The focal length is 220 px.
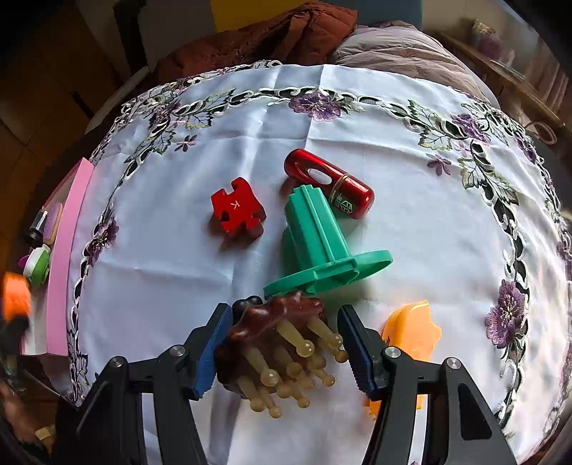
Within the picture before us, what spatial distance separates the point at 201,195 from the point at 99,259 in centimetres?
13.0

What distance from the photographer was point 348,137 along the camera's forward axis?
0.590 ft

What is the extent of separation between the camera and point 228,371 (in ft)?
0.287

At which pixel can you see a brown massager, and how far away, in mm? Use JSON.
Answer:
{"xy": [282, 336], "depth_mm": 90}

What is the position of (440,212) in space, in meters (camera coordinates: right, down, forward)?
(0.126, -0.031, 0.143)

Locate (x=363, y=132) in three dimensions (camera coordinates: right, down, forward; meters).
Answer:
(0.076, -0.113, 0.181)

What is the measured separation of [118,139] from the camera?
0.253 m

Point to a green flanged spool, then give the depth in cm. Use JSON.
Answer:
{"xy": [321, 243], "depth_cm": 11.2}

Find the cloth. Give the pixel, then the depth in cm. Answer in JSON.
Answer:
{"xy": [357, 118], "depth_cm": 18.9}

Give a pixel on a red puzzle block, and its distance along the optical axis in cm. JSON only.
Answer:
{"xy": [235, 212], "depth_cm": 14.8}

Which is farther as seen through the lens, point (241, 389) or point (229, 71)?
point (229, 71)

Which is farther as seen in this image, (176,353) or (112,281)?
(112,281)

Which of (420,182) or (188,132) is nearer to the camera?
(420,182)

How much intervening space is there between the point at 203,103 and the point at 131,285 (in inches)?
9.66

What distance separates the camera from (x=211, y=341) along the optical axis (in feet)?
0.273

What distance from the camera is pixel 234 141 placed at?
19.4cm

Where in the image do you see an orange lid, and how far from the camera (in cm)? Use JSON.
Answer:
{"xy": [414, 332], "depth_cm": 9.5}

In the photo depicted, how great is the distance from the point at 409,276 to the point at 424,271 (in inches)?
0.52

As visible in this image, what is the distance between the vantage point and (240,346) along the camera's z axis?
85 millimetres

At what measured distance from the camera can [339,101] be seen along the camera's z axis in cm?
20.2

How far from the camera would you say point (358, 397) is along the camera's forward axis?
0.106 metres

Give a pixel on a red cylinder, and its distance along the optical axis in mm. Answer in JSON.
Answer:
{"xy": [329, 188], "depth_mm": 141}

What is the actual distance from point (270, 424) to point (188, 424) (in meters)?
0.089
